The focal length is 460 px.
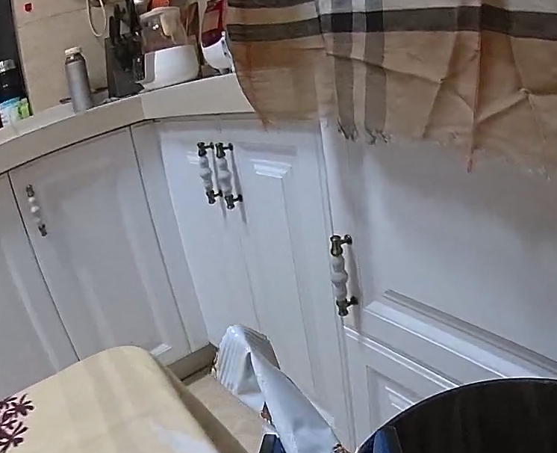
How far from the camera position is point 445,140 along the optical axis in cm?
35.1

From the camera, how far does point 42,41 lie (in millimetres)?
1289

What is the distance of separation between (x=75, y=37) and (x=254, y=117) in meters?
1.03

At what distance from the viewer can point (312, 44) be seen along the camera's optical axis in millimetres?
470

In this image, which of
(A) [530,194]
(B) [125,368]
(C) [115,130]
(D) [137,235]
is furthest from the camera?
(D) [137,235]

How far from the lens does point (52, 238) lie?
94.6 centimetres

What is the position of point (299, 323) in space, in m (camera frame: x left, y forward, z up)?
(-0.037, 0.782, -0.167)

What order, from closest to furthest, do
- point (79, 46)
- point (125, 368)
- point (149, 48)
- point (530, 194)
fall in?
point (125, 368), point (530, 194), point (149, 48), point (79, 46)

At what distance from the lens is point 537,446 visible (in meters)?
0.30

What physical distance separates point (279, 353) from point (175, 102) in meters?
0.54

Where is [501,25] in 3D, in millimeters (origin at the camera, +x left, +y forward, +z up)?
(-154, 287, 158)

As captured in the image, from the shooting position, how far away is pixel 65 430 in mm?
250

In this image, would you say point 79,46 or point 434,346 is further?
point 79,46

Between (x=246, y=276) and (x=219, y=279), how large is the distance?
0.15 metres

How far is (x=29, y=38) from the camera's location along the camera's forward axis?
4.157ft

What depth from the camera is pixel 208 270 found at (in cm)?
105.7

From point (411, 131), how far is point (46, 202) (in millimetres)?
824

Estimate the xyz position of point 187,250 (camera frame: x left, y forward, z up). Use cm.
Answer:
(22.4, 112.3, -5.3)

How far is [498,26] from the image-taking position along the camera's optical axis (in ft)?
0.94

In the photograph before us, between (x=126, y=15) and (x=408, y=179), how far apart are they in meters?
1.16

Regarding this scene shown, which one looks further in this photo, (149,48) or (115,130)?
(149,48)

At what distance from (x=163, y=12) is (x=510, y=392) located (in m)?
1.22

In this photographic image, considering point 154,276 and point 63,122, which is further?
point 154,276
